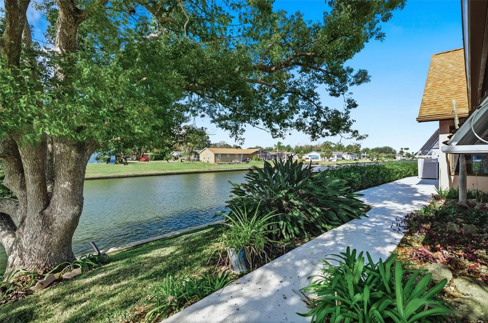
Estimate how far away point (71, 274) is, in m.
3.477
